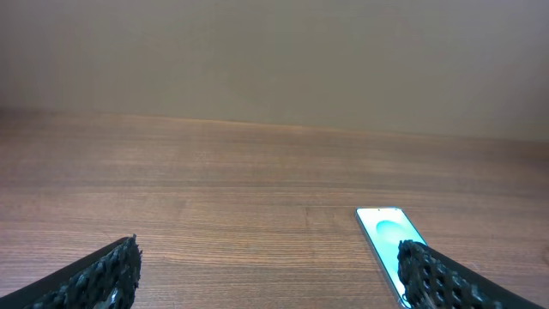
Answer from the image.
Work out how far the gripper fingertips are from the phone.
0.307 m.
